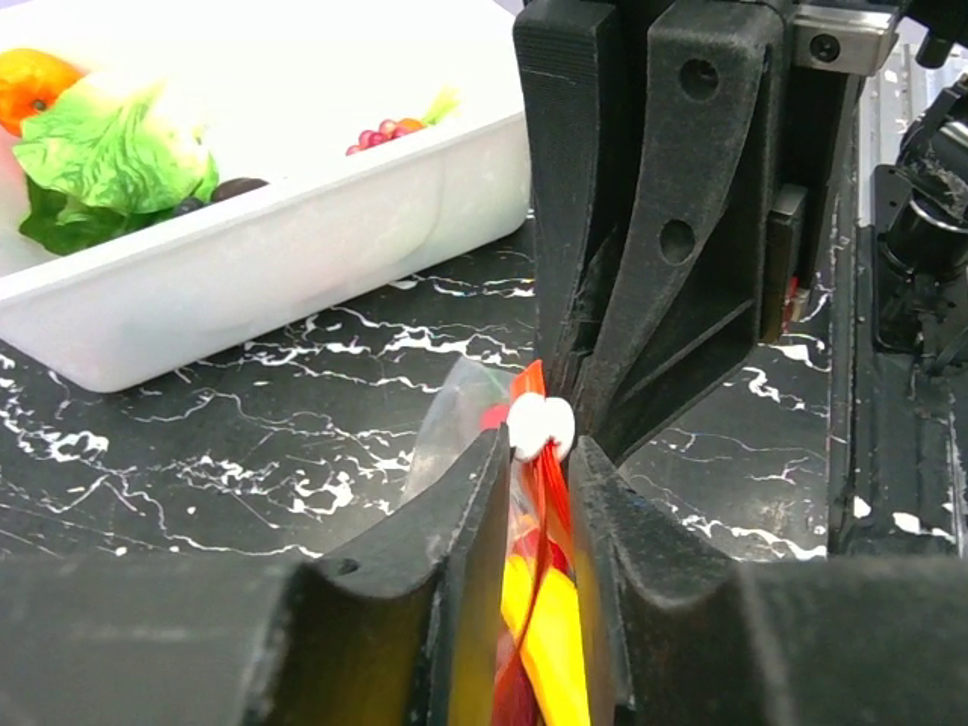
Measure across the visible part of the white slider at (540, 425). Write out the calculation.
True size ≈ 1.3 cm
Opposite edges: (540, 397), (540, 451)
Apparent size = 451 - 397 = 54 px
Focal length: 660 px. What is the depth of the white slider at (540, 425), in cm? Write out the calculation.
Depth = focal length · true size / apparent size = 660 · 1.3 / 54 = 15.9 cm
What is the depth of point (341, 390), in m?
0.482
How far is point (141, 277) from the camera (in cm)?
39.5
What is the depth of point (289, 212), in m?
0.406
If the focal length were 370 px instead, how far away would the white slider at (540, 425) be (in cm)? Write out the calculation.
Depth = focal length · true size / apparent size = 370 · 1.3 / 54 = 8.9 cm
